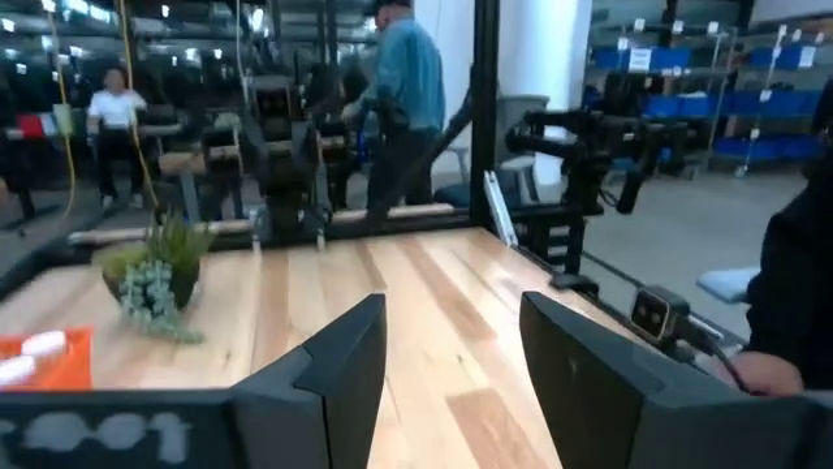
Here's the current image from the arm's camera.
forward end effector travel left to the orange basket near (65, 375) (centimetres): 17.4
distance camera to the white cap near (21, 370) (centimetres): 30.1
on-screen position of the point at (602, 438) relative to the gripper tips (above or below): below
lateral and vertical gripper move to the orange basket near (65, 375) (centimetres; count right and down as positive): (-28.9, 15.8)
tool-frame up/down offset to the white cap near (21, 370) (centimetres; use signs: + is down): 13.6
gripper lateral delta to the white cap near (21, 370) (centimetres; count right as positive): -29.8
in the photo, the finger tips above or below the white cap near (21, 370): above
